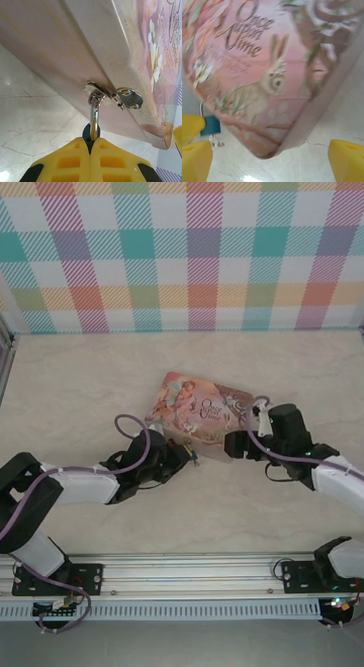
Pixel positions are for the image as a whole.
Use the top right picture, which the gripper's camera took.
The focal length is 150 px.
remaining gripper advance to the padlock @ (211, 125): 8.3 centimeters.
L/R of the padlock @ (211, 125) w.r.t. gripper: Left.
